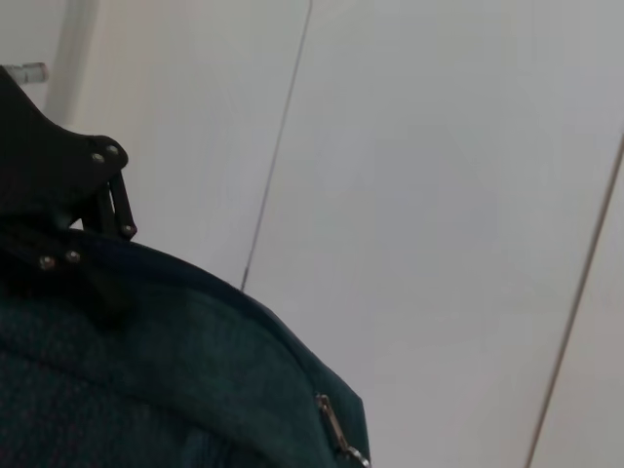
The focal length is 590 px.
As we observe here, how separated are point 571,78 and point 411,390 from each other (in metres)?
0.25

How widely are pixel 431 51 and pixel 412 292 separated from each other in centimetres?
18.9

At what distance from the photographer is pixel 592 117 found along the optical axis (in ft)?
1.23

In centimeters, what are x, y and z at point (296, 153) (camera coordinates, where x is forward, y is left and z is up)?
(56.7, 2.1, 8.0)

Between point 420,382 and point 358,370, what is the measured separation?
63 mm

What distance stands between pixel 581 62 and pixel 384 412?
0.29 m

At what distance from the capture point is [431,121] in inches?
18.05

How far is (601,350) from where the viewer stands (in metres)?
0.36

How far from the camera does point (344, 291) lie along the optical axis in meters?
0.51

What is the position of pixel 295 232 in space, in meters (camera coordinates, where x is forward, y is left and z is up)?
(0.560, 0.022, 0.004)

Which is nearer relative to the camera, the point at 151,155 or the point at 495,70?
the point at 495,70

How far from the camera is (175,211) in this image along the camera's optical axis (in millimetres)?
713

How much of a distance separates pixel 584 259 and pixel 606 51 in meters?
0.13

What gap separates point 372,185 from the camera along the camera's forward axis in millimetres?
496

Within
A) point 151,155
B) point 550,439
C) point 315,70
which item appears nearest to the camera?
point 550,439

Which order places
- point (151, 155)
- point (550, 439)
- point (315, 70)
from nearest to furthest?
point (550, 439) < point (315, 70) < point (151, 155)

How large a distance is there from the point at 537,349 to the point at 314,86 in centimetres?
31.0

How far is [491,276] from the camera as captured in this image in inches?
16.35

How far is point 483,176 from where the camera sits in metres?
0.42

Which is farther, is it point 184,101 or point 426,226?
point 184,101

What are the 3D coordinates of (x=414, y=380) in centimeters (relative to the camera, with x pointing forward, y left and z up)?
(45.6, -7.4, -11.1)

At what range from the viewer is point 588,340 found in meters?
0.37

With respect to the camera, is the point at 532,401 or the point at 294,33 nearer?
the point at 532,401
